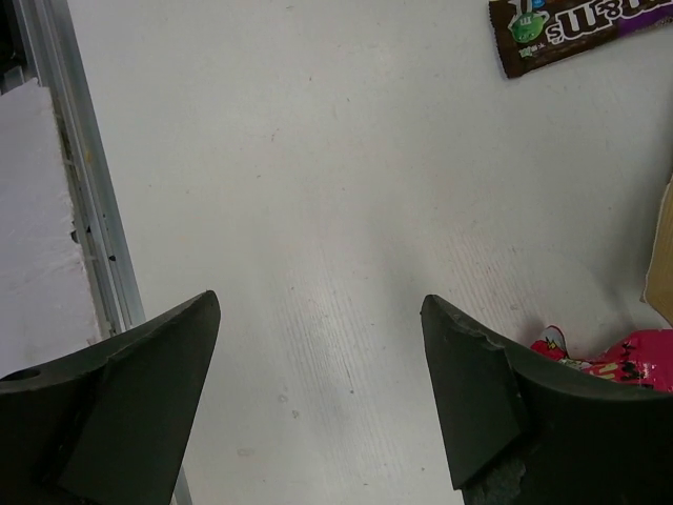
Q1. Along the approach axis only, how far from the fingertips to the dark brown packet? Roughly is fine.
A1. Roughly 22 cm

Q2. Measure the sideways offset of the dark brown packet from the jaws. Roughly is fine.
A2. 15 cm to the right

